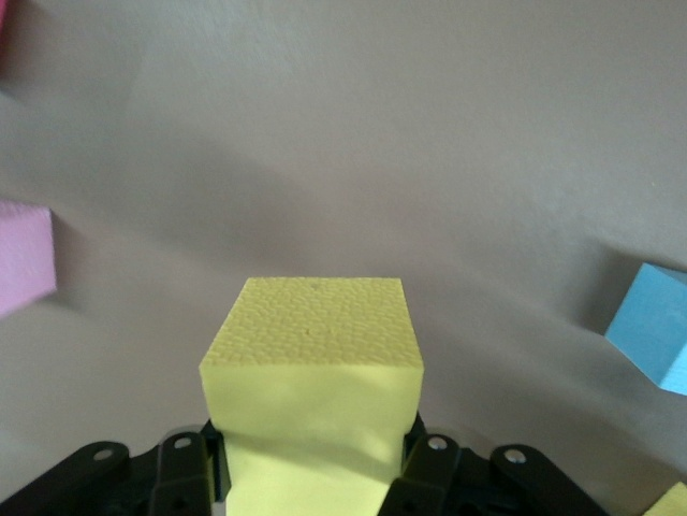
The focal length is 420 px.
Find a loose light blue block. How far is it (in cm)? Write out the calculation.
Pixel: (655, 339)
Edge pixels: (646, 263), (646, 376)
Apparent size = 376 - 263 = 113 px
Actual size ≈ 7.5 cm
Depth = focal length * actual size / apparent size = 420 * 7.5 / 113 = 27.9 cm
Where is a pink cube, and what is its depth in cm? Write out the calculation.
Pixel: (22, 258)
Edge pixels: (28, 205), (28, 303)
Apparent size = 303 - 205 = 98 px
Actual size ≈ 6.8 cm
Depth = focal length * actual size / apparent size = 420 * 6.8 / 98 = 29.1 cm
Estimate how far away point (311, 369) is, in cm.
11.1
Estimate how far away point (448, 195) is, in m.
0.273
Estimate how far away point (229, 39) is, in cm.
25.3
